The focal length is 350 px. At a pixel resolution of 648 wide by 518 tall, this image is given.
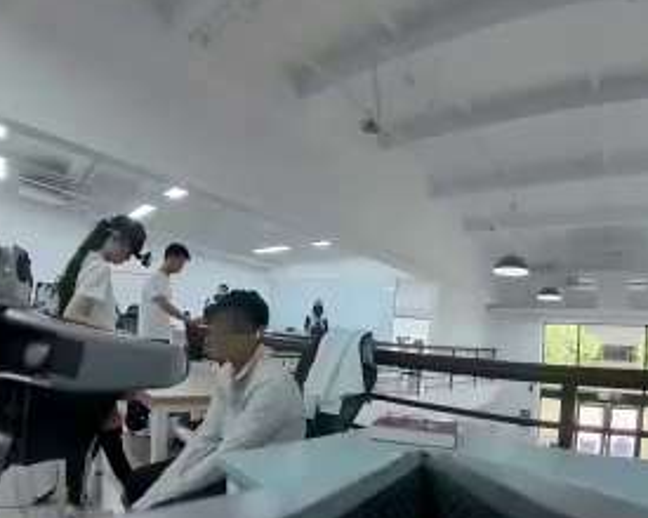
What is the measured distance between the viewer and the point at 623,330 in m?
4.808

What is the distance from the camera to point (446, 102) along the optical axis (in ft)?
13.147

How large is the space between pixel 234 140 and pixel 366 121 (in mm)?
1393

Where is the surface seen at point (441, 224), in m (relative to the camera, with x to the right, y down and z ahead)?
(2.067, -0.637, 6.124)

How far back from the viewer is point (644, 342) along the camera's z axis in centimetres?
451.5

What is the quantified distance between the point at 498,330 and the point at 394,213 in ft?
10.423

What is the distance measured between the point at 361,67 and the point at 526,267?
343.8 centimetres

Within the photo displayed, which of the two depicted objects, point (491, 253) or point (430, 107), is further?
point (491, 253)

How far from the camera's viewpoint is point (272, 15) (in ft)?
10.186

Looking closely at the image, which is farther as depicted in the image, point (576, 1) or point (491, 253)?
point (491, 253)

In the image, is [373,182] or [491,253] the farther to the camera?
[491,253]

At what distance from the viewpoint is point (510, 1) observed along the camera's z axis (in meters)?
2.299

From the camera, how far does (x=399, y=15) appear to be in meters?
2.846

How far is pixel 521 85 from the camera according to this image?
11.091 feet

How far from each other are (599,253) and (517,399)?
3.901 m

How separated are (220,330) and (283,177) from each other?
294.7 cm

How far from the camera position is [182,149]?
11.080 feet

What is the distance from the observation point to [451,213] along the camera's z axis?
20.783ft

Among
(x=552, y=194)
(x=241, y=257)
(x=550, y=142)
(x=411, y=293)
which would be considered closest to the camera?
(x=550, y=142)

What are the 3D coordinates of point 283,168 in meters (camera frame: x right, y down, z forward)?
(-0.467, -1.010, 4.099)

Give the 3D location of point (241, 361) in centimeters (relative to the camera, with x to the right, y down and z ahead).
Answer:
(-32.6, 38.6, 138.6)

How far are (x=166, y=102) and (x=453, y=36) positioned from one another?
2605mm

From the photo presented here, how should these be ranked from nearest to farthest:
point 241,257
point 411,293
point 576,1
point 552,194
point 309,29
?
point 576,1 → point 309,29 → point 552,194 → point 411,293 → point 241,257
